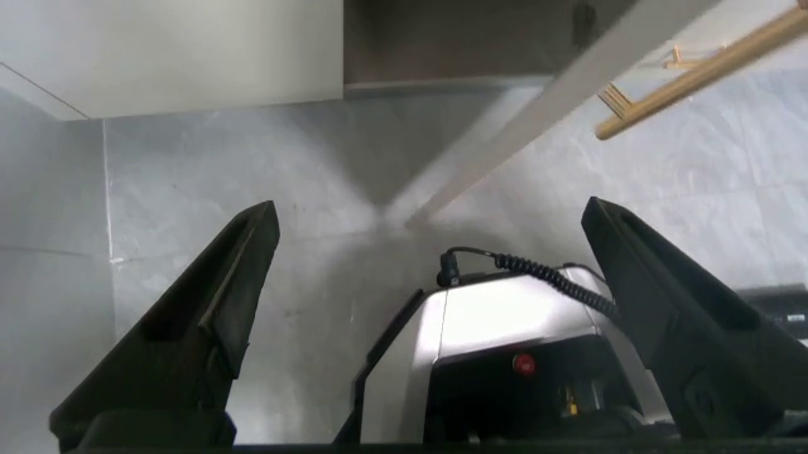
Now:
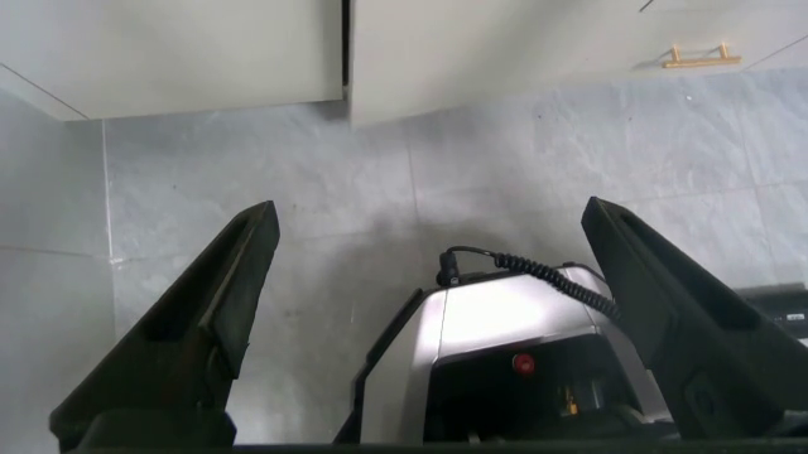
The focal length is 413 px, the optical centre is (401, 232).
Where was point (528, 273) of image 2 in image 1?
[528, 273]
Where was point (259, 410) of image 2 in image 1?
[259, 410]
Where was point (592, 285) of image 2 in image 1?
[593, 286]
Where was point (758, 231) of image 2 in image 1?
[758, 232]
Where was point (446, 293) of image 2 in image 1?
[446, 293]
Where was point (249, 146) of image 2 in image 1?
[249, 146]
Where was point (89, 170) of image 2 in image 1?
[89, 170]
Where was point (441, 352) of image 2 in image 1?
[441, 352]
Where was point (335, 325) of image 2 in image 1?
[335, 326]
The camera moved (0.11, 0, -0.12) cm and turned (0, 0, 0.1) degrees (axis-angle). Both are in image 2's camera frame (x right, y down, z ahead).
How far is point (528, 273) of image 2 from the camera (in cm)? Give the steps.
Same point in image 1: (528, 273)
Lens distortion: small
With the camera's turn undone = (528, 273) rotated by (0, 0, -0.1) degrees = (528, 273)
Shift in x = 528 - 528 = 0 px, too small to triangulate
Depth by eye ~ 57.2 cm
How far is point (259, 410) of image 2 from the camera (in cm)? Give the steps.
Same point in image 1: (259, 410)
Lens distortion: small
With the camera's turn undone = (259, 410) rotated by (0, 0, -0.1) degrees = (259, 410)
Shift in x = 259 - 259 = 0 px, too small to triangulate
Depth by eye ~ 74.6 cm
